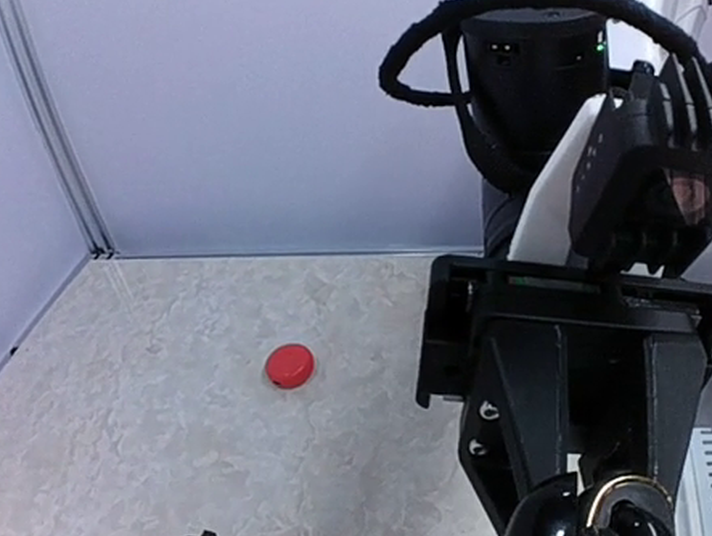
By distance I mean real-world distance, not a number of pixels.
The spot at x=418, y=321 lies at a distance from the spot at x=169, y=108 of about 442 mm.
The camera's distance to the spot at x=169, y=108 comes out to 729 mm.
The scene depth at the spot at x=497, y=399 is 151 mm.
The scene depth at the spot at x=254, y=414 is 526 mm.
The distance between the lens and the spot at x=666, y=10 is 292 mm.
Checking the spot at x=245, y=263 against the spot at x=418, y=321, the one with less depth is the spot at x=418, y=321.
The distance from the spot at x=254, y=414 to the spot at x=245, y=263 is 264 mm.
